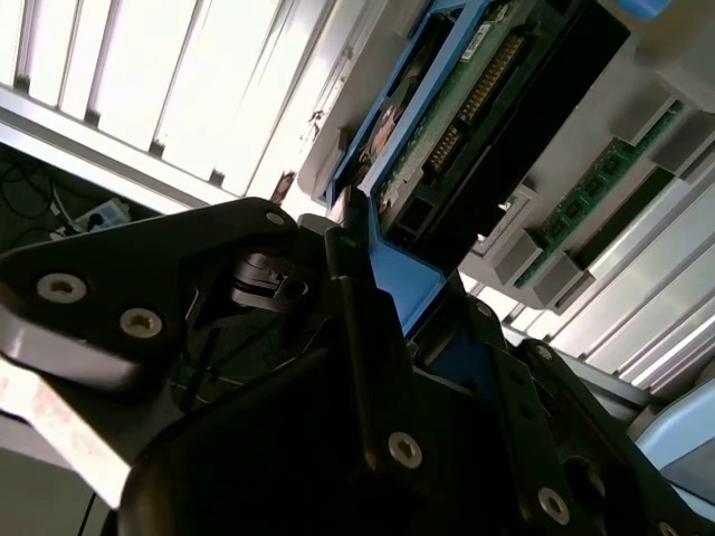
**Question:** the depth at the disk at pixel (x=470, y=99)? A rough figure will do.
**Answer:** 0.12 m

**Question:** Estimate the distance between the camera and point (x=503, y=50). A rough figure will do.
**Answer:** 0.11 m

**Question:** distance camera point (x=190, y=125)
A rough figure will do.
**Answer:** 0.27 m

